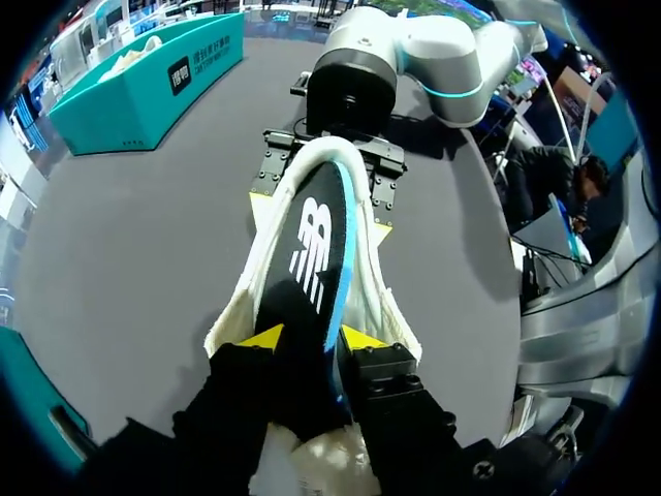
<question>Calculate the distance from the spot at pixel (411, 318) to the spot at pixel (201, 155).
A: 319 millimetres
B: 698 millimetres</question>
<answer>A: 319 millimetres</answer>
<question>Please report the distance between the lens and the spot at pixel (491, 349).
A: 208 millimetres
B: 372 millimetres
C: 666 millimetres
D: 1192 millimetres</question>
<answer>A: 208 millimetres</answer>
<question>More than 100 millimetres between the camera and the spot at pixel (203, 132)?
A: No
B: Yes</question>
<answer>B: Yes</answer>
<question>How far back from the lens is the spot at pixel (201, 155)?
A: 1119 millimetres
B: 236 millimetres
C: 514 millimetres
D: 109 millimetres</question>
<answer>B: 236 millimetres</answer>
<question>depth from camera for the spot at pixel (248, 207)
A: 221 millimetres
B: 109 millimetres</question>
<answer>A: 221 millimetres</answer>
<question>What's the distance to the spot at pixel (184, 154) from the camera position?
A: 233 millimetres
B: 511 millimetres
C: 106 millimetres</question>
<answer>A: 233 millimetres</answer>
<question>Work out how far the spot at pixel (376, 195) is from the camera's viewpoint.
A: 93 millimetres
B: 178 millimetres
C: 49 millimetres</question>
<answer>B: 178 millimetres</answer>
